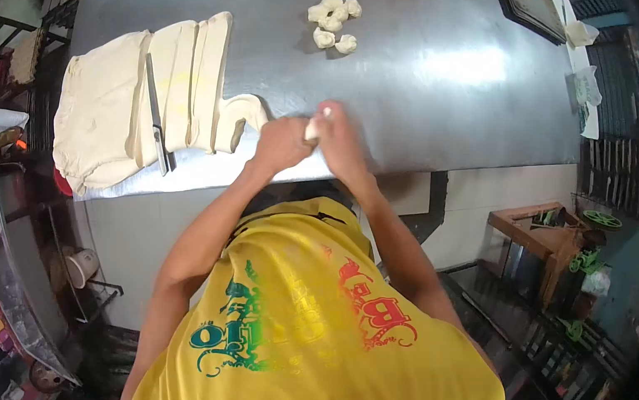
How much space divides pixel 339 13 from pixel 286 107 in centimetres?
26.3

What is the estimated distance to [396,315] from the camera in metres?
0.217

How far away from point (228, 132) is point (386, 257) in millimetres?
392

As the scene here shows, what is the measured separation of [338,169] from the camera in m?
0.397

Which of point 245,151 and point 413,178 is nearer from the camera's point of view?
point 245,151

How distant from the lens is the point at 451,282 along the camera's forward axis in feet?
4.834

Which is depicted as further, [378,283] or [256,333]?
[378,283]

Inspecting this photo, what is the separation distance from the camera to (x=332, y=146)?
398mm

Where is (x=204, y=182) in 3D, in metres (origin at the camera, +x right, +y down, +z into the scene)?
(-0.265, -0.041, 0.549)

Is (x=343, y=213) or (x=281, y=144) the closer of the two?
(x=281, y=144)

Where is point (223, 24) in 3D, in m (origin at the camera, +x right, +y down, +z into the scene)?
(-0.204, -0.398, 0.443)

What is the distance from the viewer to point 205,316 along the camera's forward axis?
221 millimetres

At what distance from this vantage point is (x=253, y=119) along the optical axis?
49.1 cm

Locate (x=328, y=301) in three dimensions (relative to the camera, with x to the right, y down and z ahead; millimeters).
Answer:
(10, 97, 232)

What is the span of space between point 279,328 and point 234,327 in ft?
0.136

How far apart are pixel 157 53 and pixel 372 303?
0.651 metres

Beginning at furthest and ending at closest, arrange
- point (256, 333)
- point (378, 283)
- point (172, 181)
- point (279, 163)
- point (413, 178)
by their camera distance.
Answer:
point (413, 178) → point (172, 181) → point (279, 163) → point (378, 283) → point (256, 333)

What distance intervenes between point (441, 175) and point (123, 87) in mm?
1687

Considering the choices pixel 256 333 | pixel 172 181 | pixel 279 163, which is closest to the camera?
pixel 256 333

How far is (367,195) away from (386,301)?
0.653 feet

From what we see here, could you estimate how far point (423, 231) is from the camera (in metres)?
1.630

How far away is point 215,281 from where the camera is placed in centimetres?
29.5

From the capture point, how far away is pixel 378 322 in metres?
0.207
